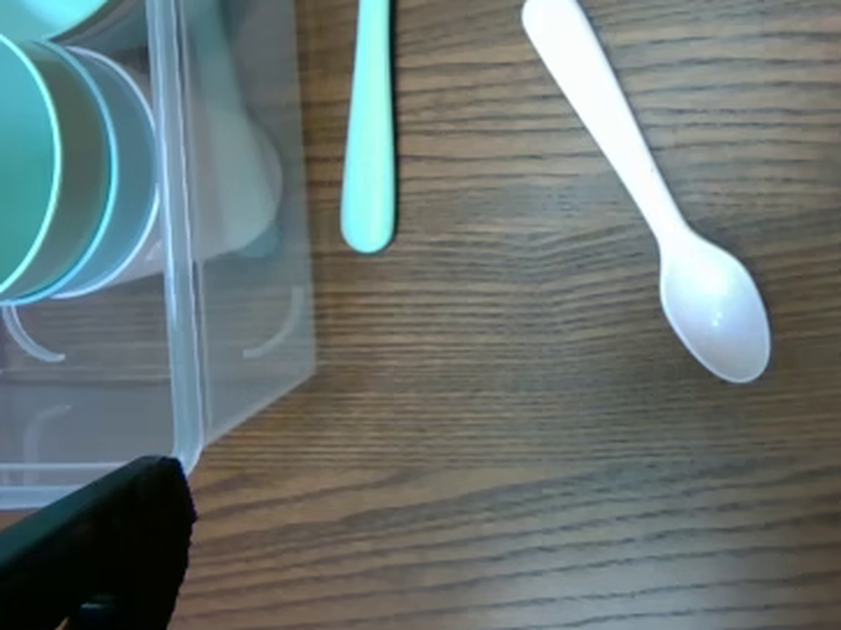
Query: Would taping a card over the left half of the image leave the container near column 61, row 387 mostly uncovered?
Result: No.
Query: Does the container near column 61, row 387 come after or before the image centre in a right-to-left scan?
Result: After.
